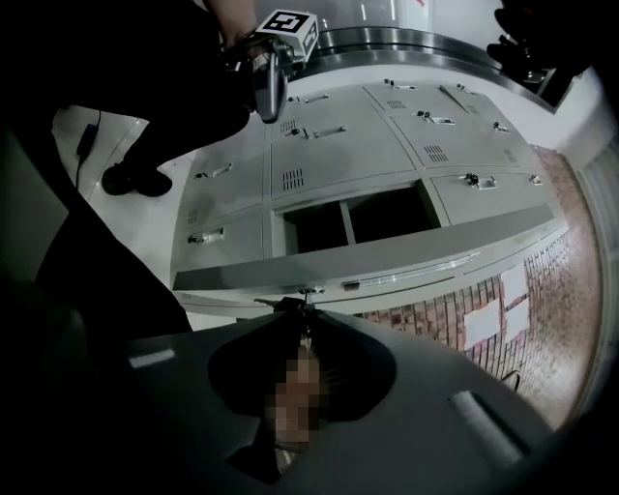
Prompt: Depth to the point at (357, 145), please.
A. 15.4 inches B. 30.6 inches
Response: A

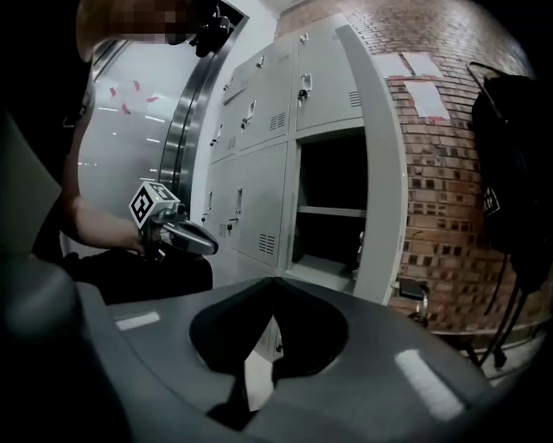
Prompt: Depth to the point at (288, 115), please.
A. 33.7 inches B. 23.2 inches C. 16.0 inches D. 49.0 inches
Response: C

